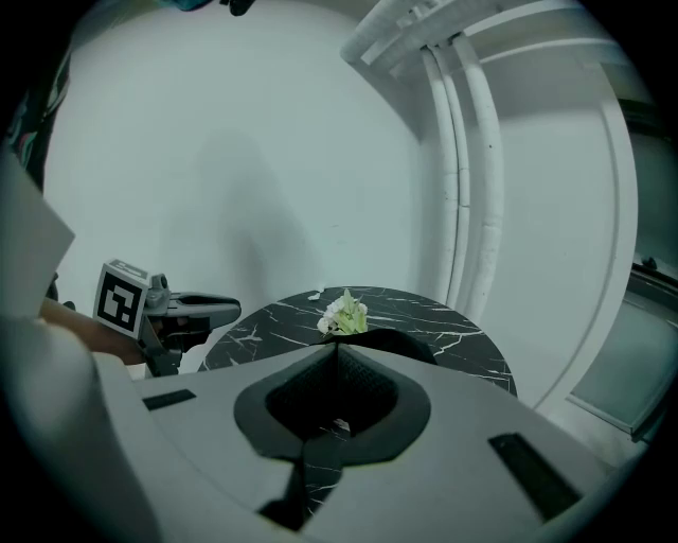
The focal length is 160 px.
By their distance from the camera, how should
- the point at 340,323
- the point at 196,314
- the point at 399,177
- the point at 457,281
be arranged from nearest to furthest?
1. the point at 196,314
2. the point at 340,323
3. the point at 457,281
4. the point at 399,177

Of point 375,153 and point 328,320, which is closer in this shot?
point 328,320

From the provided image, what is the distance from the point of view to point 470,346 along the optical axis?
1.072 feet

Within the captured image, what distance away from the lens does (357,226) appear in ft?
2.500

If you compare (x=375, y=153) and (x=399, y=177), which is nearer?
(x=375, y=153)

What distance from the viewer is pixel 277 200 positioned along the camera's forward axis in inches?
22.92

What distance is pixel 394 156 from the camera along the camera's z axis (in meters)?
0.763

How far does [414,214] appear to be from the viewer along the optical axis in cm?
91.5

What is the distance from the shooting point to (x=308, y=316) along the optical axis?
1.765 ft

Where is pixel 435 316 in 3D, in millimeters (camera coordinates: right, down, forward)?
(327, 156, 477)

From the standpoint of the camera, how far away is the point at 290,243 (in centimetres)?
64.7

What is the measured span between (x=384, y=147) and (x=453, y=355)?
960mm

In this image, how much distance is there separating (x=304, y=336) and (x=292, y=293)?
29.3 cm

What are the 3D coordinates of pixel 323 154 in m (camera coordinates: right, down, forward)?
(-0.064, -0.507, 0.611)

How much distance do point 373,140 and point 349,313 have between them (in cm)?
84.8

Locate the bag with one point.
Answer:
(400, 343)

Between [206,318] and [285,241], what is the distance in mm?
508

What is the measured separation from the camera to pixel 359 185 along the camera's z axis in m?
0.717
